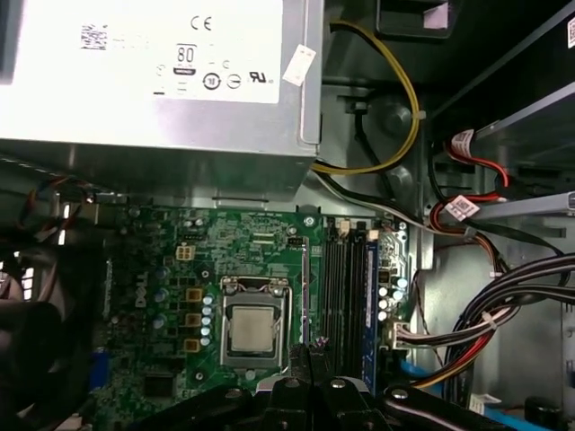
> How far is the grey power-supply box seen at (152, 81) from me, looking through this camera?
131mm
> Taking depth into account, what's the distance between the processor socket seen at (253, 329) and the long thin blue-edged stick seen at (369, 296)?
87mm
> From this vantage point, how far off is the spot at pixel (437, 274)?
293mm
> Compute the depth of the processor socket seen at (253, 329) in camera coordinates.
260mm
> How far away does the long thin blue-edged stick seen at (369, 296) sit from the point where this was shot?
251mm
